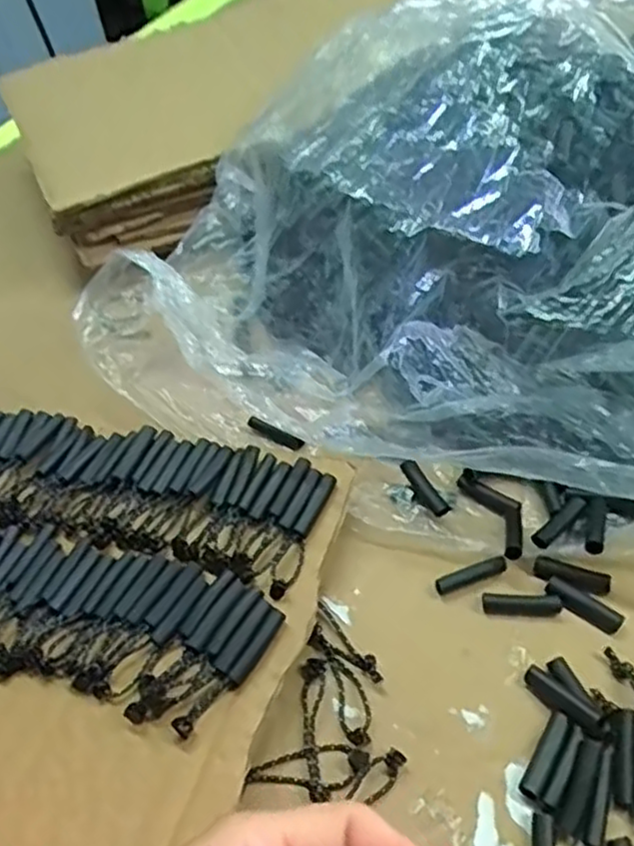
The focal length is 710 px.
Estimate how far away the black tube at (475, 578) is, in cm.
36.2
